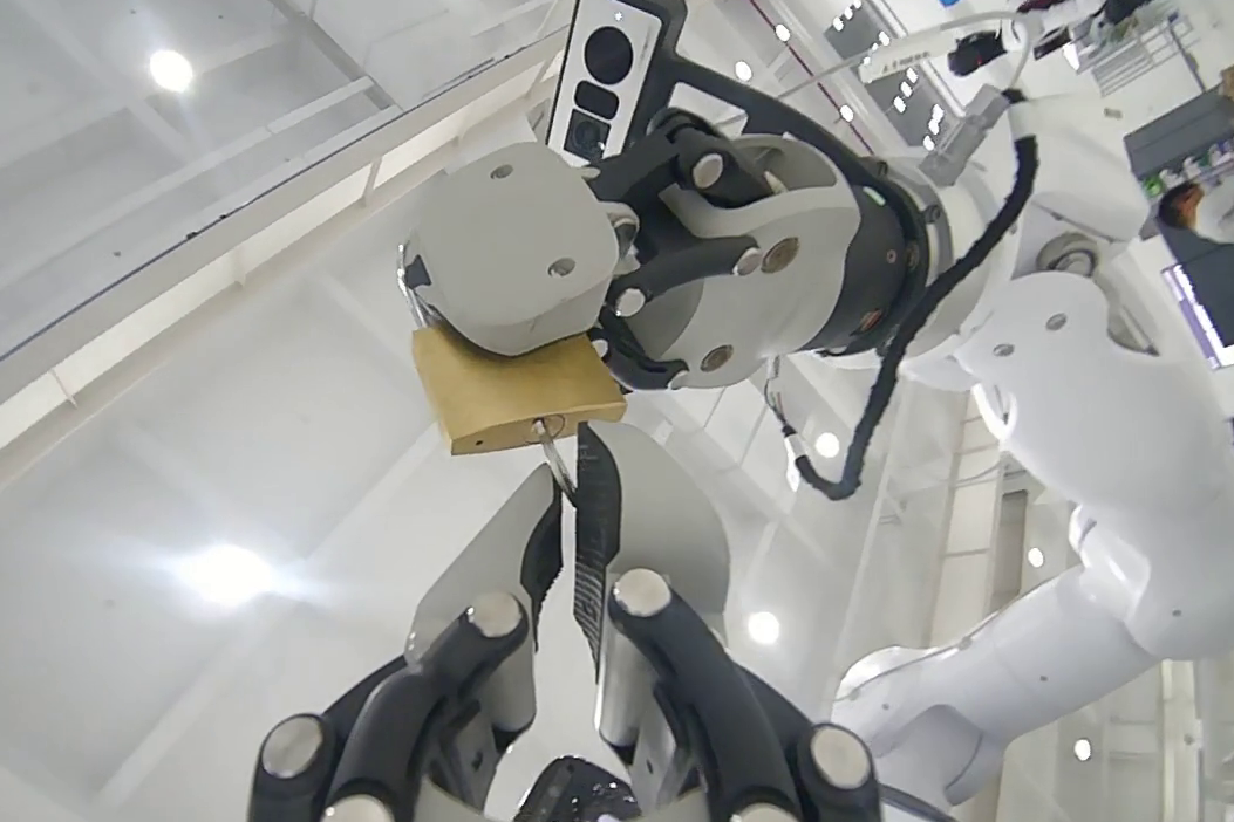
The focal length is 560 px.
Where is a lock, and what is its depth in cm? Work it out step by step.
Pixel: (518, 390)
Edge pixels: (426, 395), (604, 367)
Span in pixels = √((604 - 426)² + (395 - 367)²) = 180 px
Physical span ≈ 4.1 cm
Distance from the camera = focal length × physical span / span in pixels = 560 × 4.1 / 180 = 12.8 cm
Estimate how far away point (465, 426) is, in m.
0.120
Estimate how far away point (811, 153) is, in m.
0.152
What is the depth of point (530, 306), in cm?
11.7
